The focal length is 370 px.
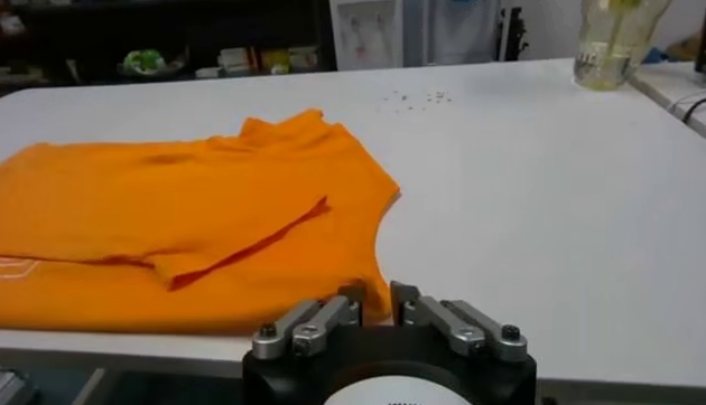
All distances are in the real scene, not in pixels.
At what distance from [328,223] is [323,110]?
0.285 m

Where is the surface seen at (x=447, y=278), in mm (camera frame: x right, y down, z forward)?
(72, 58, 281)

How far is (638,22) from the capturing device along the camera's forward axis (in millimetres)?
476

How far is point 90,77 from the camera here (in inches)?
81.99

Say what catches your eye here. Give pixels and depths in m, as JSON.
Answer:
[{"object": "hem", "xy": [375, 293], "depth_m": 0.270}]

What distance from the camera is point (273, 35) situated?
1.970 meters

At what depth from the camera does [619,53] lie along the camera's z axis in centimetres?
49.8

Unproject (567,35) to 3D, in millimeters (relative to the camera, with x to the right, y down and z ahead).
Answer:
(1040, -811, 1774)

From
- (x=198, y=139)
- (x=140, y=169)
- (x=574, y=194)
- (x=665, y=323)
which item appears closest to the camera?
(x=665, y=323)

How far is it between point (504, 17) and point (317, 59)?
0.878m

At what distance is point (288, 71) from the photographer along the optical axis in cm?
184.6

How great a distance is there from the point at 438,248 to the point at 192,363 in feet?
0.664

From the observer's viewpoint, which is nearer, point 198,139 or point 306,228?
point 306,228

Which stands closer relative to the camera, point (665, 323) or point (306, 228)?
point (665, 323)

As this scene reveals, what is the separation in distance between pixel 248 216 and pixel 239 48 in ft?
6.085

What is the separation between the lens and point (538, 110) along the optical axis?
50.1 cm

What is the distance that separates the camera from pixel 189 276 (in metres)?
0.306

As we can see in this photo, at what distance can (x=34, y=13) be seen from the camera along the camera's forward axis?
1873 millimetres
